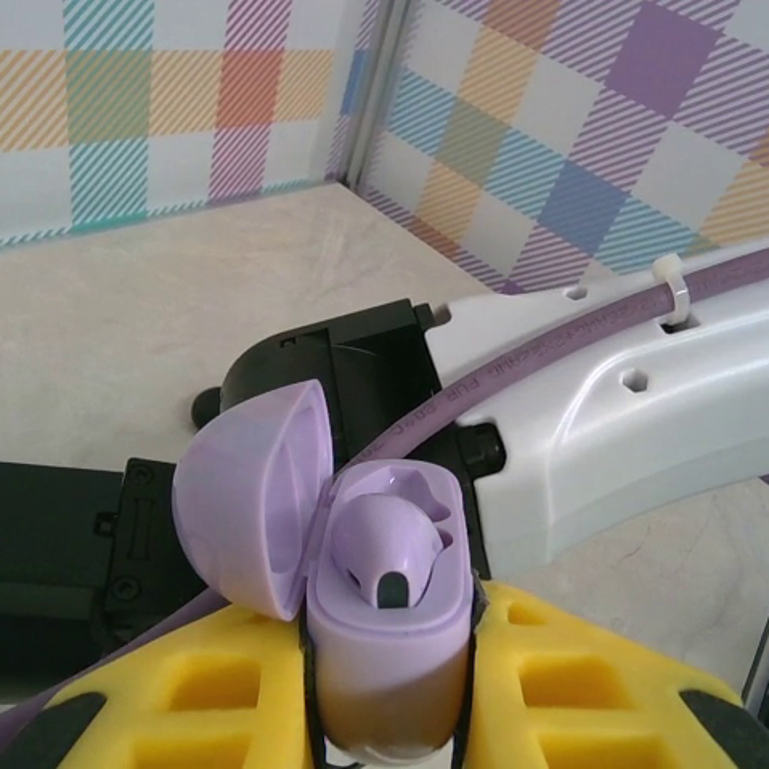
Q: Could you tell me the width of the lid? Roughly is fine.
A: About 2 cm.
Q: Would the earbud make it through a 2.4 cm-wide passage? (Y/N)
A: Y.
